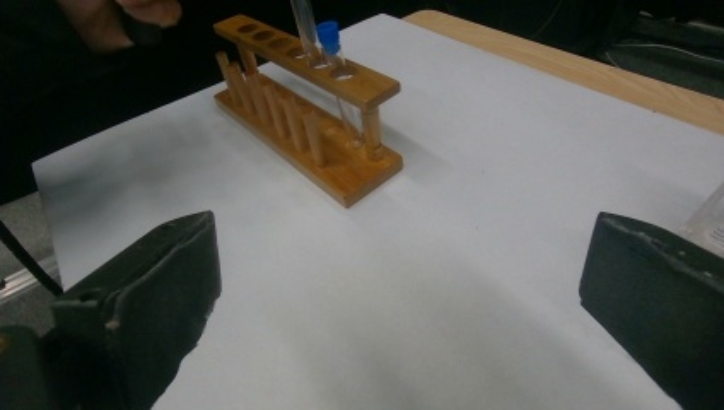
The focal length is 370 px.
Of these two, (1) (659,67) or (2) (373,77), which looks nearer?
(2) (373,77)

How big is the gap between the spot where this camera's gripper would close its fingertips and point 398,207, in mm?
193

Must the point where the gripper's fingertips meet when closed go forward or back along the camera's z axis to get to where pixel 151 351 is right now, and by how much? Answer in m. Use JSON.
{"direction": "back", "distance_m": 0.049}

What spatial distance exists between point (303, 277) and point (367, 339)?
66 millimetres

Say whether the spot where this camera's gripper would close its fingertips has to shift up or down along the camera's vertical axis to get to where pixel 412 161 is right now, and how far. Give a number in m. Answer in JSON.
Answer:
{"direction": "up", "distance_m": 0.046}

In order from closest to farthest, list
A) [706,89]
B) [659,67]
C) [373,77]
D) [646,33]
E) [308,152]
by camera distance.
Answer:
[373,77]
[308,152]
[706,89]
[659,67]
[646,33]

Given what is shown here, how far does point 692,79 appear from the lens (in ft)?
4.633

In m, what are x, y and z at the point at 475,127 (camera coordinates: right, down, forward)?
(0.112, -0.076, 0.366)

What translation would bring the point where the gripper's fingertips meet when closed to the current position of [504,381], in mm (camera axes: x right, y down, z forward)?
(71, 93, 95)

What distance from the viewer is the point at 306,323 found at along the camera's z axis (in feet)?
0.799

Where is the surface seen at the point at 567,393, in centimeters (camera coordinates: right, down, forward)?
(11.2, 10.3, 20.0)

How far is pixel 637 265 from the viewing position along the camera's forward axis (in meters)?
0.073

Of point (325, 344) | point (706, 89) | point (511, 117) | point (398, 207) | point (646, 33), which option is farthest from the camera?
point (646, 33)

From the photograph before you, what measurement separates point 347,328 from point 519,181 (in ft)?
0.613

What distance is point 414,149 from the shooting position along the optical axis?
13.88 inches

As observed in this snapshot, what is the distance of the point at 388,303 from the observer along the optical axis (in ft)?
0.810

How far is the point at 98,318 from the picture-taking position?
5.4cm

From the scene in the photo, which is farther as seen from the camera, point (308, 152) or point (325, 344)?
point (308, 152)

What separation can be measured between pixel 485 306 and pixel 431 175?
5.04 inches

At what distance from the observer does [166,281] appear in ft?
0.221

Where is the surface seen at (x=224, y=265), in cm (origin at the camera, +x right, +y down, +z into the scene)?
(-10.4, 4.7, 28.2)

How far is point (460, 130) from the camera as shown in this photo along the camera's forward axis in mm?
364

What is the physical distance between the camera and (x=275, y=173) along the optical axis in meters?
0.348

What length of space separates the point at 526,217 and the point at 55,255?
38.3 cm

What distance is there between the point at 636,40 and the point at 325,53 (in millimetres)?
1965

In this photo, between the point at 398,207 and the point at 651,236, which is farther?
the point at 398,207

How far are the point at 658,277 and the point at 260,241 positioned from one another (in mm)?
264
